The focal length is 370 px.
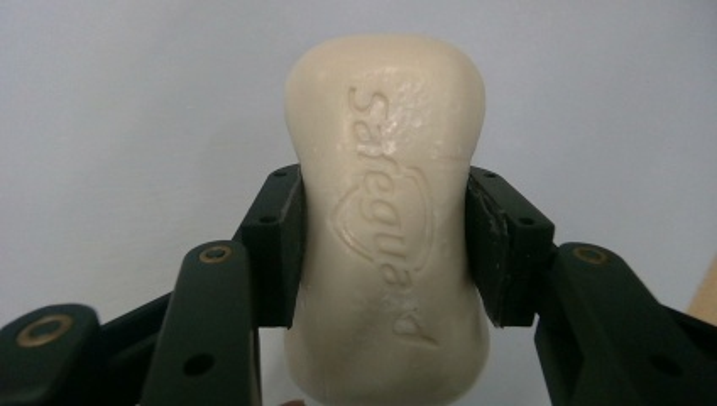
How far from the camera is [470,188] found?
0.092 m

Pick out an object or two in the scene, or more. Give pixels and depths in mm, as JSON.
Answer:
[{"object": "pale blue table mat", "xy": [127, 102], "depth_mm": 142}]

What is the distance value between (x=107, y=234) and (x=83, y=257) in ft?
0.039

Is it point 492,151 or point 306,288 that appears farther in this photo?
point 492,151

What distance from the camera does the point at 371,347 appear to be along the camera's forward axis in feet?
0.253

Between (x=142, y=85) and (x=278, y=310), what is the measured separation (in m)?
0.116

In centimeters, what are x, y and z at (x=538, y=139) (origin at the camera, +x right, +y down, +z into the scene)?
(7.3, -2.5, 14.7)

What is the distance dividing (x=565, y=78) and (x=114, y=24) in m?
0.186

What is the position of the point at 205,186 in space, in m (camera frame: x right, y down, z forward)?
(-0.058, -0.006, 0.139)

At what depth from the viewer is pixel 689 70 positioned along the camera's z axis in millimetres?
156

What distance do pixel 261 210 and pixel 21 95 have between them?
134 millimetres

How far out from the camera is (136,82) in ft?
0.468

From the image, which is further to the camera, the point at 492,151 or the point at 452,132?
the point at 492,151

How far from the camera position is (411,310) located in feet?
0.251

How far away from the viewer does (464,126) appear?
0.078m

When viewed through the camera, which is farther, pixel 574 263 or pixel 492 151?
pixel 492 151

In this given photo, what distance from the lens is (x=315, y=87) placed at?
0.077 meters

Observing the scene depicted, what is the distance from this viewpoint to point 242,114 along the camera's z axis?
143 millimetres
